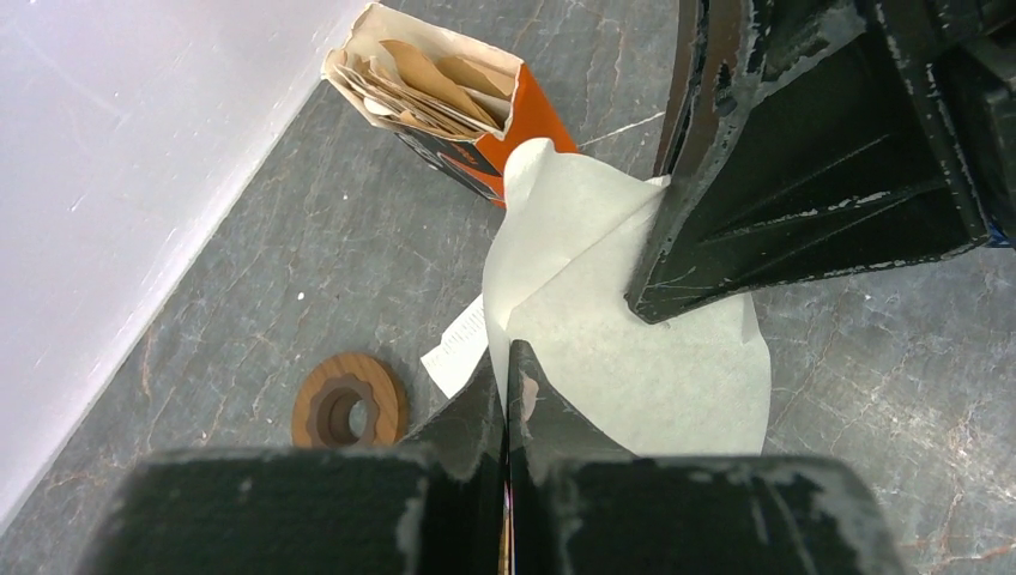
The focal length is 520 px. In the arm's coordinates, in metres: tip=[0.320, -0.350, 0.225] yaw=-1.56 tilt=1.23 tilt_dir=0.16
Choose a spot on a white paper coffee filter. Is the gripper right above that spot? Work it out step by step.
White paper coffee filter: at (635, 359)
Going straight down, the gripper lands at: (639, 409)
Error right in the picture ≈ 0.033 m
Error up in the picture ≈ -0.001 m
Picture right, in the arm's axes = (cos(yaw), sin(yaw)) = (cos(-1.56), sin(-1.56)) = (0.011, -1.000)
Picture up, in the arm's axes = (-sin(yaw), cos(yaw)) = (1.000, 0.011)
Move = error right * picture right + error up * picture up = 0.033 * (0.011, -1.000) + (-0.001) * (1.000, 0.011) = (-0.001, -0.033) m
Target = tip + move = (0.320, -0.350) + (-0.001, -0.033) = (0.319, -0.383) m
Length of the move = sqrt((-0.001)^2 + (-0.033)^2) = 0.033 m
Lined up (within 0.02 m)? 0.033 >= 0.02, so no
